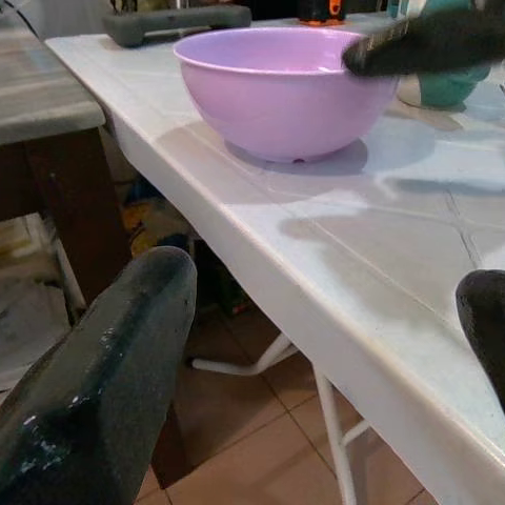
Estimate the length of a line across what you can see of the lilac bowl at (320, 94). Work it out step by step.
Actual span ≈ 11.8 cm
Endpoints: (190, 94), (394, 94)
Apparent span = 394 - 190 = 204 px
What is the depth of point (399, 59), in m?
0.184
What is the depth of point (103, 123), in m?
0.371
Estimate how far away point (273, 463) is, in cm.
84.5
